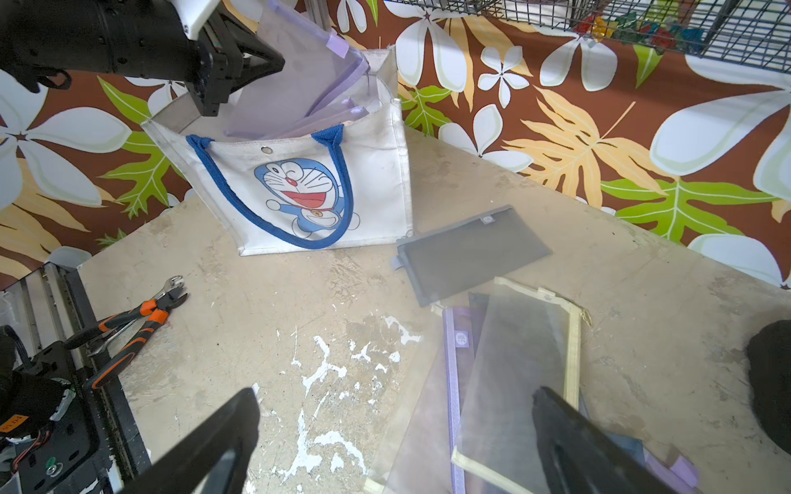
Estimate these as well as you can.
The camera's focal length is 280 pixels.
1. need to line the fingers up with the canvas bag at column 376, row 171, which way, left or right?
The answer is left.
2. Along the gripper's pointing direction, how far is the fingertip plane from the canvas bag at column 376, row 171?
32.3 centimeters.
